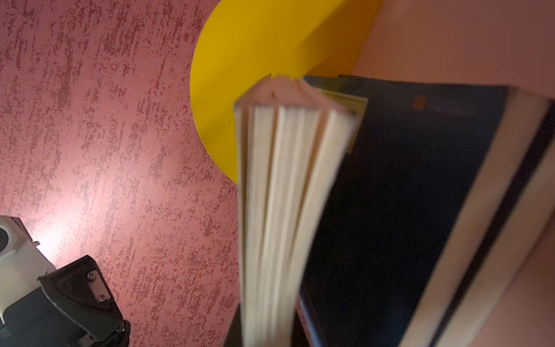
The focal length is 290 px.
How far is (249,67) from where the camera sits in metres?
0.244

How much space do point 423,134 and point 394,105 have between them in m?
0.028

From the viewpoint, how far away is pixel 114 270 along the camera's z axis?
63.5 centimetres

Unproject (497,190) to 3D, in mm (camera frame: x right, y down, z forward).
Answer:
(64, 4, 89)

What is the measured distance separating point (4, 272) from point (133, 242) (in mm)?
392

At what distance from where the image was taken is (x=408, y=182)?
0.117 m

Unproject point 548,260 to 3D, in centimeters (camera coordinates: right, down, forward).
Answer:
(7.7, 2.3, 9.0)

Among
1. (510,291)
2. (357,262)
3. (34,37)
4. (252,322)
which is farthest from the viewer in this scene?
(34,37)

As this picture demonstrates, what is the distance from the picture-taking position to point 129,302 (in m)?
0.666

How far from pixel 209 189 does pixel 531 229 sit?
1.842 ft

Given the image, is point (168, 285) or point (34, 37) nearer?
point (34, 37)

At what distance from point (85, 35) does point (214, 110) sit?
16.08 inches

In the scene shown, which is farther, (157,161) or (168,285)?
(168,285)

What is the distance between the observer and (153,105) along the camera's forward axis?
21.20 inches

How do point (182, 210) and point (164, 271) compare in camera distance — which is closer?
point (182, 210)

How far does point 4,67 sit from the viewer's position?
479 mm

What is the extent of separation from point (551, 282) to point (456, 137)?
4.5cm

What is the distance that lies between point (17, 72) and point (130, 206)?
30.4 cm

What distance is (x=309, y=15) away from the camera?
23.7 cm

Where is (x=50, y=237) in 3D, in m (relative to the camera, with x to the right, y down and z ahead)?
(-0.481, 0.124, 0.590)

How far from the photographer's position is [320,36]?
0.244 metres

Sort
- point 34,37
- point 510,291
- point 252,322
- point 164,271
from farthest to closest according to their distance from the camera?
point 164,271
point 34,37
point 510,291
point 252,322

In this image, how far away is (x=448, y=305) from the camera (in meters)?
0.099
